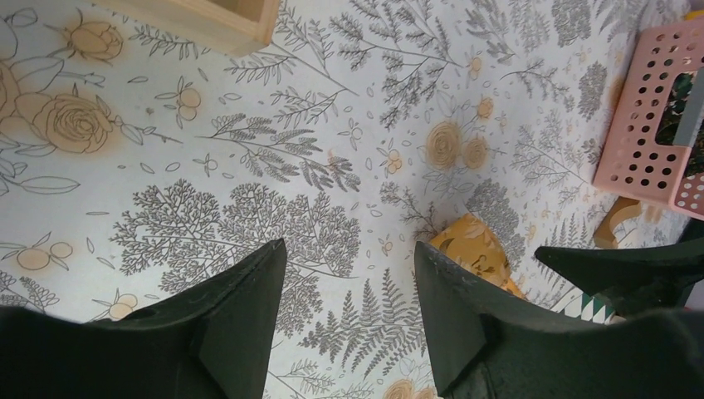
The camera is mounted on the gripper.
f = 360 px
What distance along the pointing axis separates the jaws from the floral cloth at column 187, row 153?
Roughly 62 mm
Say whether the floral cloth at column 187, row 153 is left of the gripper. (yes/no)
Yes
